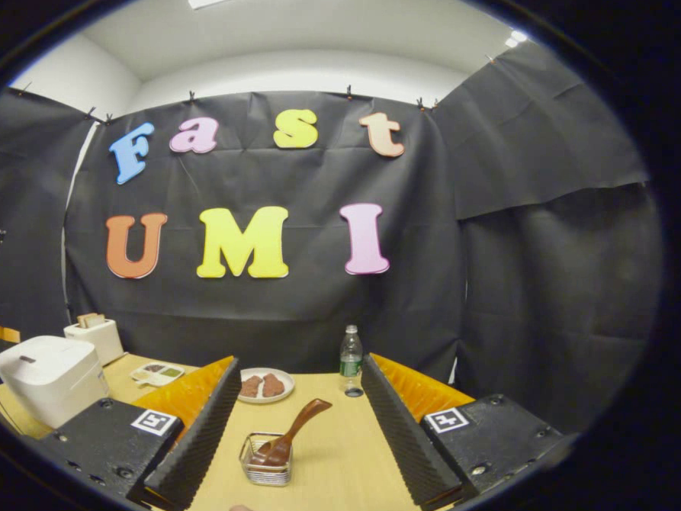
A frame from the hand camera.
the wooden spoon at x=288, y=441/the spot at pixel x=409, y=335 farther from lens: the spot at pixel x=409, y=335
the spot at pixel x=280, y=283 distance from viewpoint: 84.9 centimetres
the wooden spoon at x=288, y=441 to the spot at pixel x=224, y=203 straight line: 88.7 centimetres
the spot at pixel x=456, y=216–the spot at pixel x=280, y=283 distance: 79.9 centimetres
